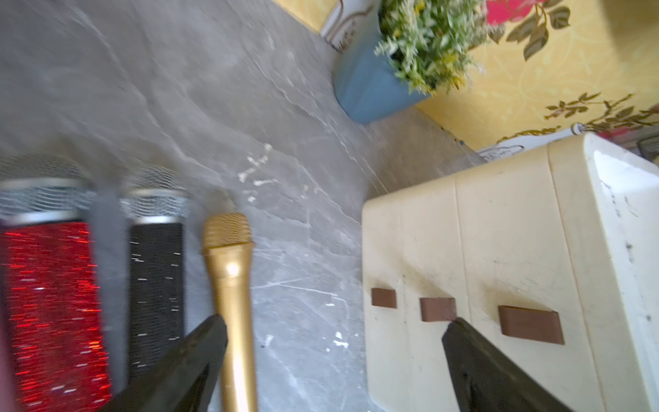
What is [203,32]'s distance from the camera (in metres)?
0.279

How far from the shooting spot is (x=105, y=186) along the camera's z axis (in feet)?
0.671

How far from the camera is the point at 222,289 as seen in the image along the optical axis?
0.214 metres

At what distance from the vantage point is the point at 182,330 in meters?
0.192

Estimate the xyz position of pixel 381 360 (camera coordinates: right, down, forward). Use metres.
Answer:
(0.064, 0.192, 0.294)

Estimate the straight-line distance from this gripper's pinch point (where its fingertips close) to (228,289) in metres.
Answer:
0.156

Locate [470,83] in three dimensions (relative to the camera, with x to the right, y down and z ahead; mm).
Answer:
(288, -227, 478)

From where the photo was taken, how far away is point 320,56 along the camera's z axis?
0.383 meters

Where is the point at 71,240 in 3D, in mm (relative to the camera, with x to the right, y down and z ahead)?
(-183, 27, 162)

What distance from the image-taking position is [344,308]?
31.7 centimetres

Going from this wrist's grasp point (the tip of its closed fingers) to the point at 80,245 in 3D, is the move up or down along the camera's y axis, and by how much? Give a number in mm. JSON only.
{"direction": "up", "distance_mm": 20}

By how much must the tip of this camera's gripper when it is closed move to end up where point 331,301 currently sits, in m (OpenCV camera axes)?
(0.000, 0.077, 0.212)

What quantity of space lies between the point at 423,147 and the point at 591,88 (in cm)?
33.7

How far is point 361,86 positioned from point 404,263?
0.234m

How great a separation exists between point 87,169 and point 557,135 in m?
0.892

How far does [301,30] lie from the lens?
371 mm

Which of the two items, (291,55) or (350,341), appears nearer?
(350,341)

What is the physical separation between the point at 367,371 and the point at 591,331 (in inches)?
9.64

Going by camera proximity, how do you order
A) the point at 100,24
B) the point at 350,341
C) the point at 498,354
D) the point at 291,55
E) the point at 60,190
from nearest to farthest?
1. the point at 498,354
2. the point at 60,190
3. the point at 100,24
4. the point at 350,341
5. the point at 291,55

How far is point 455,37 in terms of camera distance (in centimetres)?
24.8

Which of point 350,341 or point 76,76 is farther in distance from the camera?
point 350,341

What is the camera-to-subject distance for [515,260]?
18.9cm

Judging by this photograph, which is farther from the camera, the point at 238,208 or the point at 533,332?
the point at 238,208

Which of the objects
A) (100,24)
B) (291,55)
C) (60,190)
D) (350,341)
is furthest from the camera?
(291,55)

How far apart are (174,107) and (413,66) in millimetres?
266

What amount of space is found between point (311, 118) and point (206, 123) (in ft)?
0.476

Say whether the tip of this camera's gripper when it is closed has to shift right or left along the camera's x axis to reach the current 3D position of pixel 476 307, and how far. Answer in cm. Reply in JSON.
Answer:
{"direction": "right", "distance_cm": 13.2}
